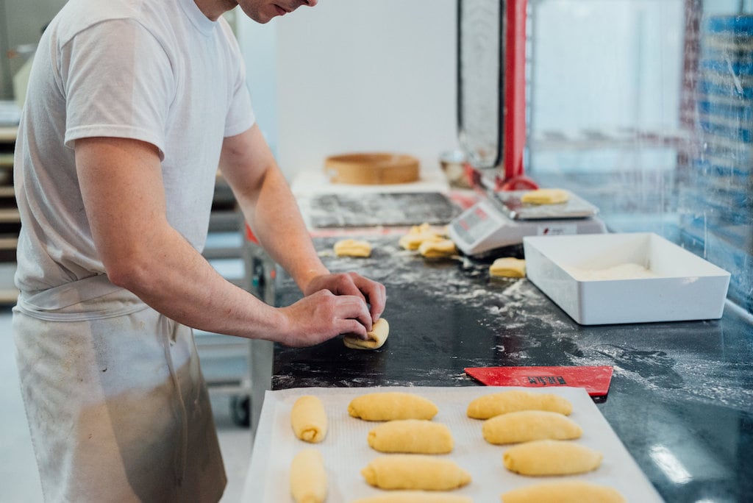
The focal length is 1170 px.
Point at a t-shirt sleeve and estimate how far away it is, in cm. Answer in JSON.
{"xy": [116, 83], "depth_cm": 149.7}
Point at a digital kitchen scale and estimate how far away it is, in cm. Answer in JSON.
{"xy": [520, 220], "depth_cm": 223.6}
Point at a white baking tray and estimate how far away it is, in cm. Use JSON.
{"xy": [632, 294], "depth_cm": 181.1}
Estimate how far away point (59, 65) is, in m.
1.562
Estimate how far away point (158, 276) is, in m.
1.546
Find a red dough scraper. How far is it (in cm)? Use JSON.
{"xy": [545, 378], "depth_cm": 163.1}
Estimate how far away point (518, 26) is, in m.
2.355
